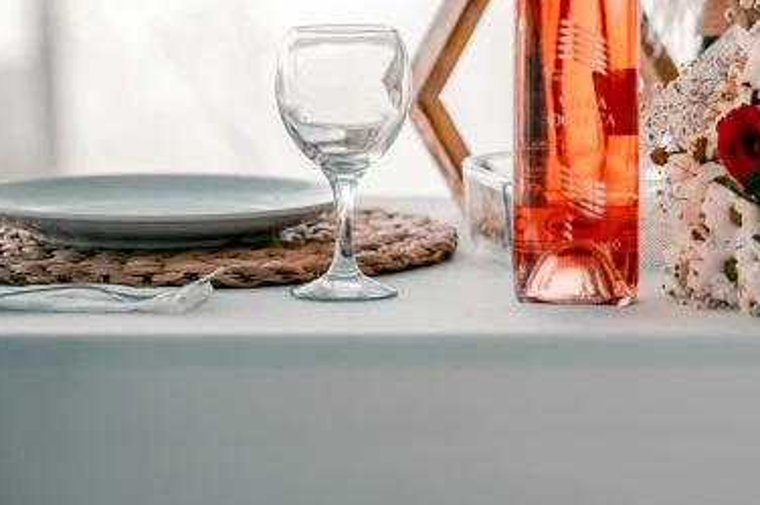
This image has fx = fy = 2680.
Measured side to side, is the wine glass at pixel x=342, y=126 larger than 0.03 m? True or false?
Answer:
True.
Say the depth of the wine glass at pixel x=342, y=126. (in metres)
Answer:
1.51 m.
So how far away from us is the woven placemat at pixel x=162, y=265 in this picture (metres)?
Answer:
1.59 m.
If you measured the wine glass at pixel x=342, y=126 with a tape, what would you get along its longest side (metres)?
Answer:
0.15 m.
